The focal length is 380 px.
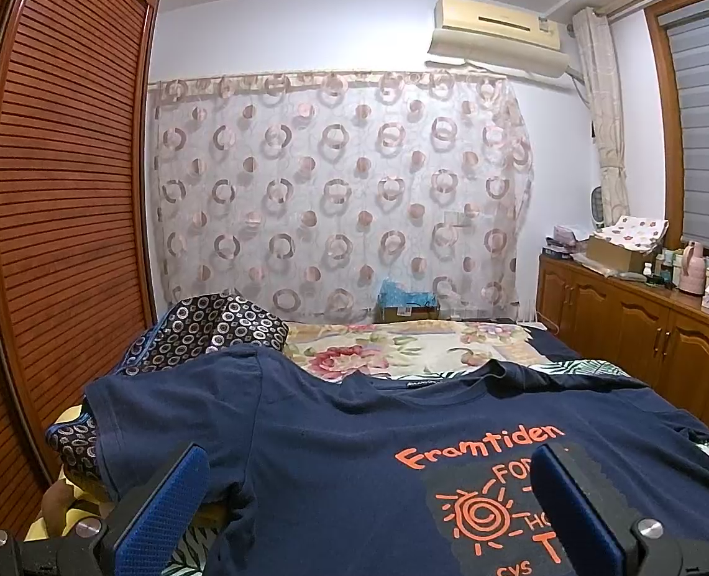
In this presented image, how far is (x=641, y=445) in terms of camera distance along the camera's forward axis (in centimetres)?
29.9

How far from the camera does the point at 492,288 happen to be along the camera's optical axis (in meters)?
2.159

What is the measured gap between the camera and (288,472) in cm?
29.5

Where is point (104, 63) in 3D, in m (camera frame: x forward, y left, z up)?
(0.794, 0.717, 0.682)

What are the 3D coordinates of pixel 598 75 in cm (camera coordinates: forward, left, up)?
(164.1, -137.0, 129.7)

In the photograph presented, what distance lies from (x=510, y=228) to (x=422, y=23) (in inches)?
53.23

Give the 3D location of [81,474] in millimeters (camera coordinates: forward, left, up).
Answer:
(232, 233, -145)

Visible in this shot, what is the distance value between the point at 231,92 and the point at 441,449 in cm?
215.7

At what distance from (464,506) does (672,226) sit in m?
2.011

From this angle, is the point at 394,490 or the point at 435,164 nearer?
the point at 394,490

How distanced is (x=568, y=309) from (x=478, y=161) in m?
0.969

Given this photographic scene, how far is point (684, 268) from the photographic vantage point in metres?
1.240

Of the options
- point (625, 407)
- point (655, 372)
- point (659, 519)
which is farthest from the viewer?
point (655, 372)

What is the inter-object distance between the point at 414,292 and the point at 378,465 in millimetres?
1863

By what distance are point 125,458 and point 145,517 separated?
216 millimetres

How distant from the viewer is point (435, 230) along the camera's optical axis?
211.6 cm

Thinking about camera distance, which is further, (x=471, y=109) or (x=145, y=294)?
(x=471, y=109)

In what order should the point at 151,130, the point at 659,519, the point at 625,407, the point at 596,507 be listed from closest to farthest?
1. the point at 596,507
2. the point at 659,519
3. the point at 625,407
4. the point at 151,130

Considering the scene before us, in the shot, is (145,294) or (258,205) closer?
(145,294)

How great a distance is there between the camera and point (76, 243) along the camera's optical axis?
78.8 centimetres

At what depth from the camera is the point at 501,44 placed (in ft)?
5.629

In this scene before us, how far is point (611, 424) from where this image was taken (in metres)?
0.350

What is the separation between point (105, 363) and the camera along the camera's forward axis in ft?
2.960
